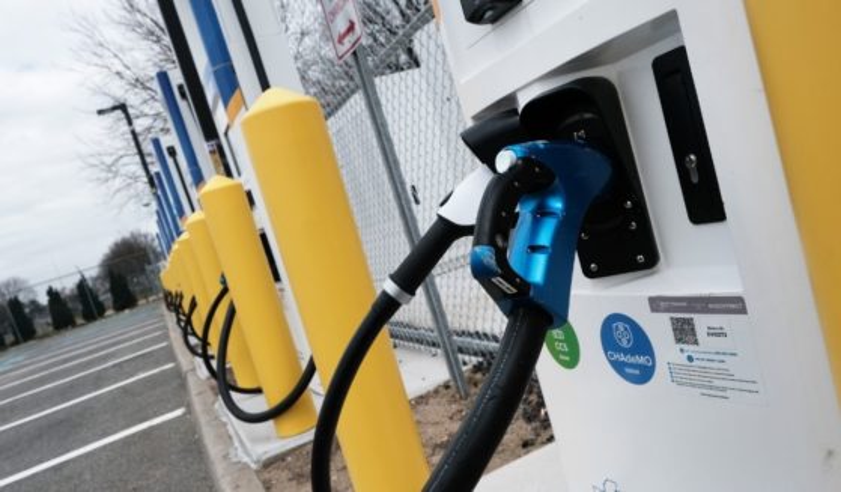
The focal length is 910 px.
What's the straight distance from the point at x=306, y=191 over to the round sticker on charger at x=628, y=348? 69.4 centimetres
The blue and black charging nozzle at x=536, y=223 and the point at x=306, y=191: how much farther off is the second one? 54.7 centimetres
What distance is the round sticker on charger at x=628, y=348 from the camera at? 111.3 centimetres
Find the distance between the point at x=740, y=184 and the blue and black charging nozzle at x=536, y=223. 22.6 centimetres
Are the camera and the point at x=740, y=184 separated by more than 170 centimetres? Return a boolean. false
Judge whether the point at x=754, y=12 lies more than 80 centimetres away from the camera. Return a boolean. true
